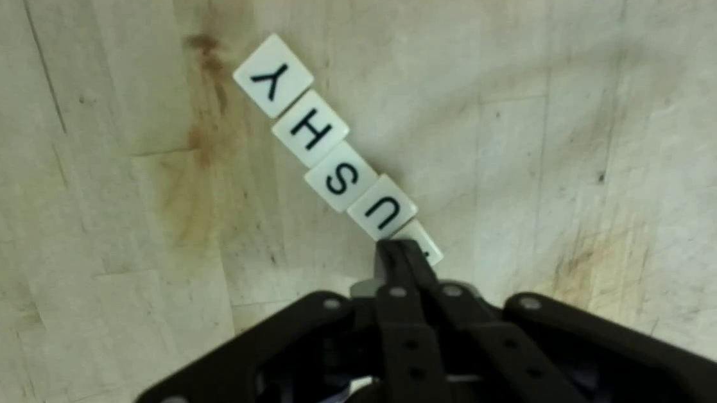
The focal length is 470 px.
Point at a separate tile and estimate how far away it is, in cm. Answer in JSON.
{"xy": [341, 177], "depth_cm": 15.8}
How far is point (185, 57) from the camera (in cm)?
14.6
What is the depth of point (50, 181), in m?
0.16
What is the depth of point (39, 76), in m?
0.14
